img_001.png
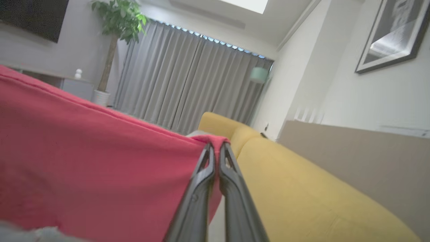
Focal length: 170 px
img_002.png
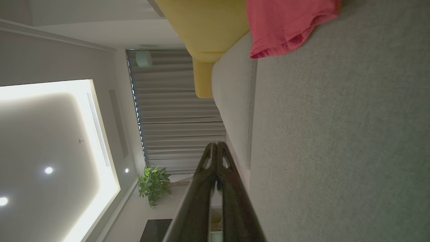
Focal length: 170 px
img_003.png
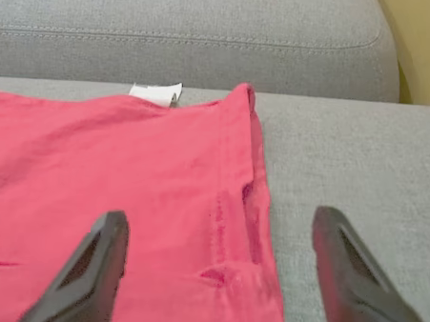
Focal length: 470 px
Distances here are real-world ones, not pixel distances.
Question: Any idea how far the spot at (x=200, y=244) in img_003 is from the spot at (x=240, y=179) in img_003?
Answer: Measured point to point, the spot at (x=200, y=244) in img_003 and the spot at (x=240, y=179) in img_003 are 0.04m apart.

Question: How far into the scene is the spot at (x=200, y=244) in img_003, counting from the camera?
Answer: The distance between the camera and the spot at (x=200, y=244) in img_003 comes out to 0.18m.

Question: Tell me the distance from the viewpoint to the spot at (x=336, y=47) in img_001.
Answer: Measured from the camera, the spot at (x=336, y=47) in img_001 is 1.43m away.

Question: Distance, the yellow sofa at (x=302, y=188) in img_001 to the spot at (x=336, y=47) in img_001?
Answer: In the real scene, the yellow sofa at (x=302, y=188) in img_001 and the spot at (x=336, y=47) in img_001 are separated by 1.60m, point to point.

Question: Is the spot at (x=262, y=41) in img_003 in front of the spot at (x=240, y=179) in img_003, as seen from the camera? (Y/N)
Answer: N

